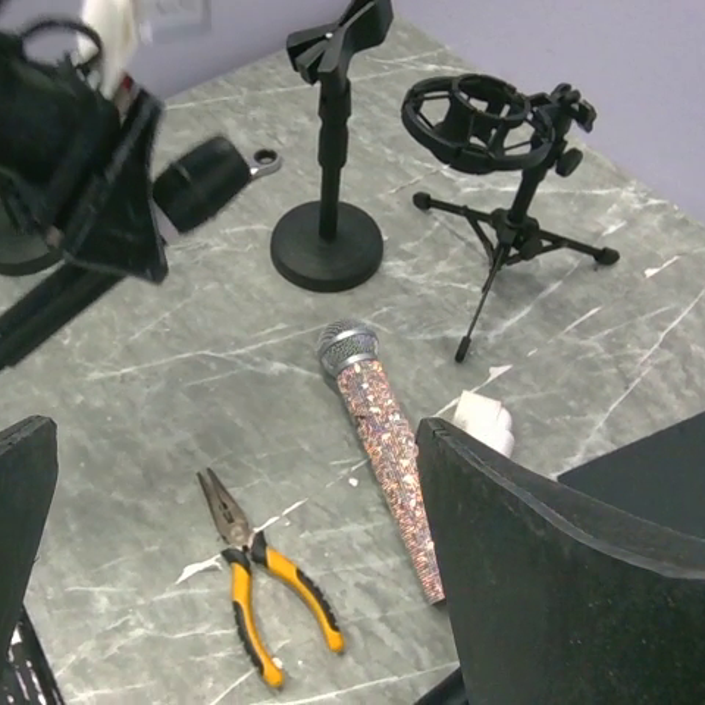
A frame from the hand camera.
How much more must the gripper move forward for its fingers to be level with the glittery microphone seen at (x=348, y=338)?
25.6 centimetres
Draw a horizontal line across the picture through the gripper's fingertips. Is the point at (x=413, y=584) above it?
no
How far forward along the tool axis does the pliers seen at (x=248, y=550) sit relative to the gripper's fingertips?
10.7 centimetres
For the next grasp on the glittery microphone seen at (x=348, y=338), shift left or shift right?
right
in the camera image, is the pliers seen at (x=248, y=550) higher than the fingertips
no
